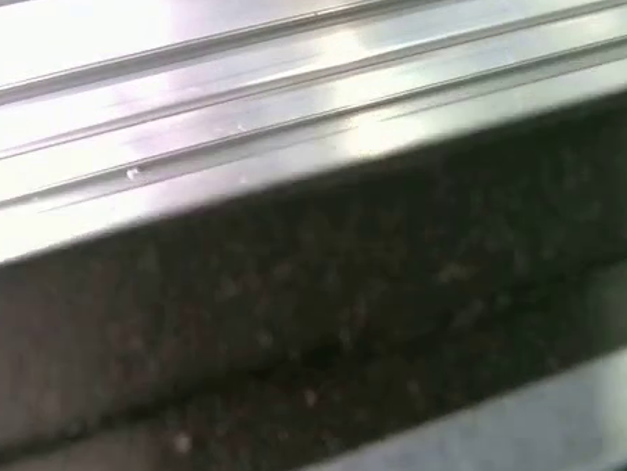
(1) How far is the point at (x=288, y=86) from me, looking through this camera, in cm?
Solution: approx. 21cm
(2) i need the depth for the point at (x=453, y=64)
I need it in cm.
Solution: approx. 22cm
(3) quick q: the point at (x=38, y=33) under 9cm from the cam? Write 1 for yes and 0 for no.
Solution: 0
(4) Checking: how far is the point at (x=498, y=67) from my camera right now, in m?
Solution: approx. 0.23m
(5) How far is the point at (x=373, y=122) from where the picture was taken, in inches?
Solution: approx. 8in
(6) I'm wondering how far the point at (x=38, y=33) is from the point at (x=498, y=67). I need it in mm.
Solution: approx. 181mm
